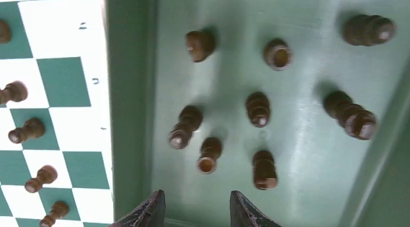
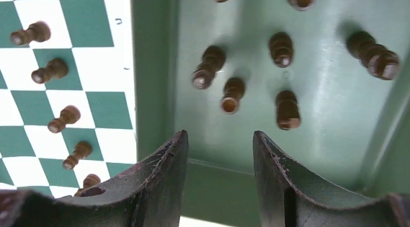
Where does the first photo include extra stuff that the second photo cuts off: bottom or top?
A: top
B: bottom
A
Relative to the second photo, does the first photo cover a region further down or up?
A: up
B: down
A
